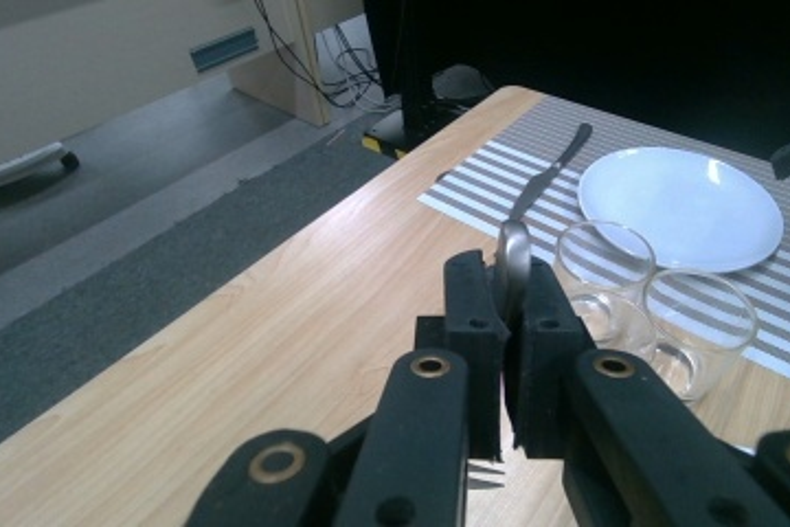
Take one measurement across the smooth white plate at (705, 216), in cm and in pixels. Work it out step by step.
Real size: about 19.9 cm
Opposite edges: (580, 199), (781, 218)
Size in the image = sqrt((781 - 580)^2 + (218 - 199)^2) = 202 px
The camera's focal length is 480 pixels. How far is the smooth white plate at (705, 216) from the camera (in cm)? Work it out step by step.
Depth = focal length * real size / size in the image = 480 * 19.9 / 202 = 47.3 cm
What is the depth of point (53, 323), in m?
1.176
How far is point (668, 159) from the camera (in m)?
0.556
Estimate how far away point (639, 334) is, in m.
0.316
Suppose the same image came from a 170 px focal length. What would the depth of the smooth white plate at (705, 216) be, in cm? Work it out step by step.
Depth = focal length * real size / size in the image = 170 * 19.9 / 202 = 16.7 cm
